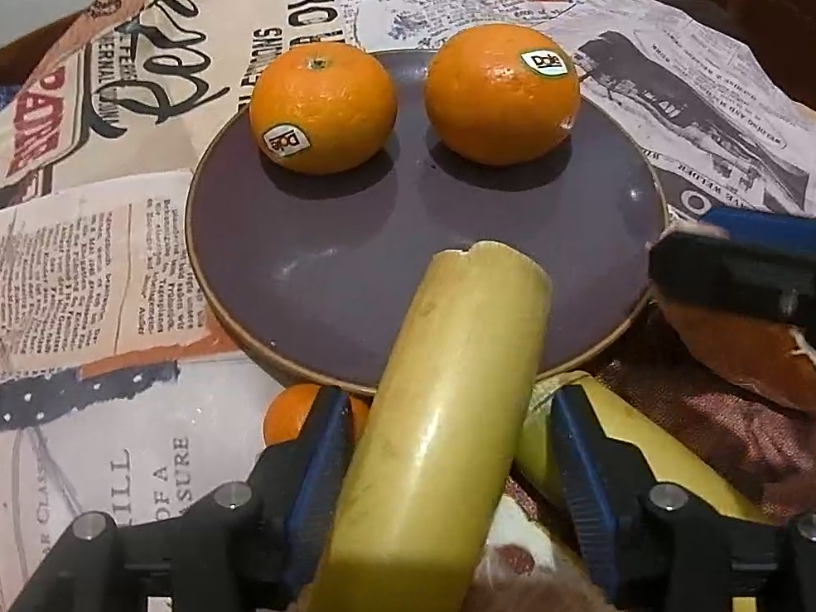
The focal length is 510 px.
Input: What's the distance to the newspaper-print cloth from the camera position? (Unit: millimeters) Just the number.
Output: 139
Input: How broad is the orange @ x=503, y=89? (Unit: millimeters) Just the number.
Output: 65
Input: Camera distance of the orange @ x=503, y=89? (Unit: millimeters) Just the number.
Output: 188
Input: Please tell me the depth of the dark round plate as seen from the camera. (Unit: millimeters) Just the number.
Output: 183
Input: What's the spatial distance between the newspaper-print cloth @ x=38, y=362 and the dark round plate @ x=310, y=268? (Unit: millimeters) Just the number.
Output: 115
